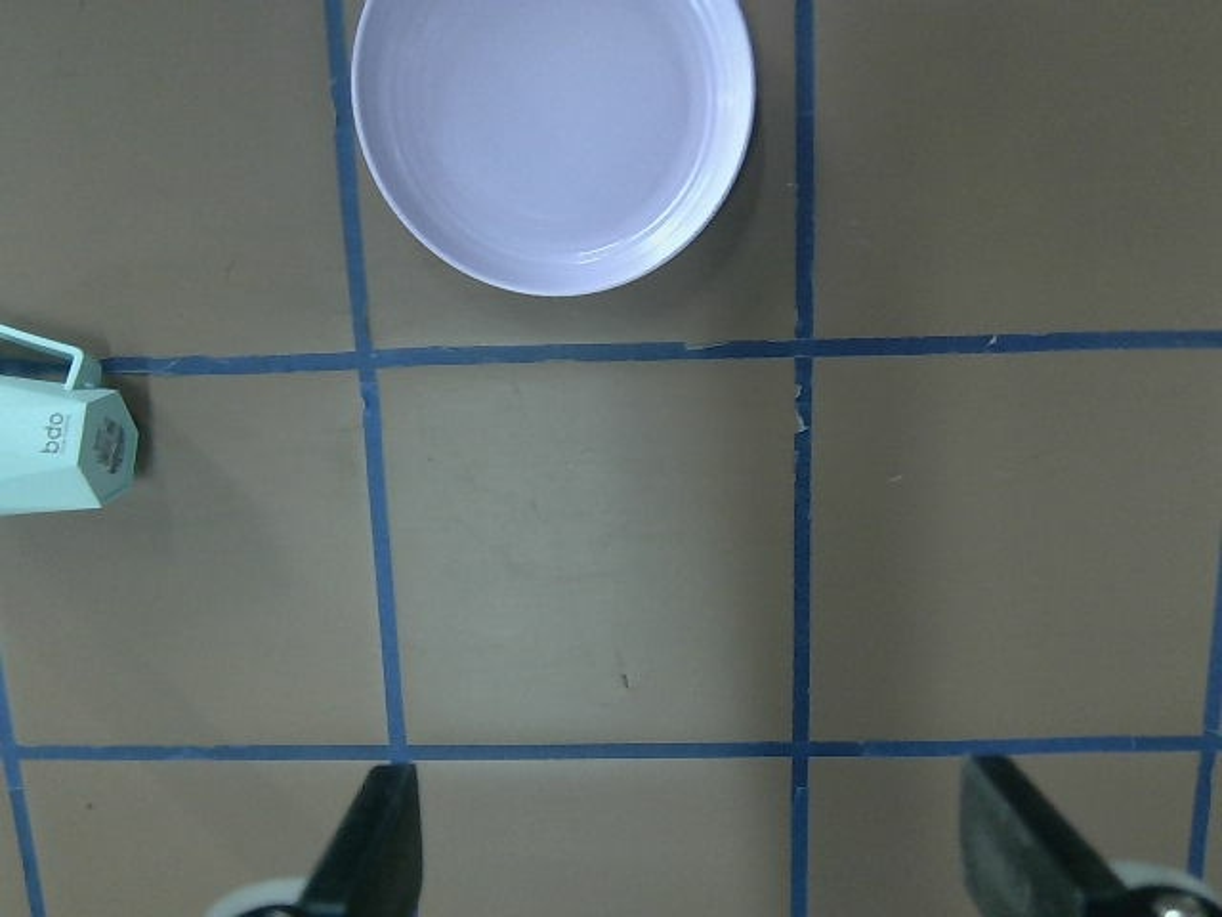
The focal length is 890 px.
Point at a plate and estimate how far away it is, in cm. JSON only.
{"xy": [554, 142], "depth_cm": 46.5}
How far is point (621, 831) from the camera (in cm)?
54.3
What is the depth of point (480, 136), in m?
0.465
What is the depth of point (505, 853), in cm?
54.8
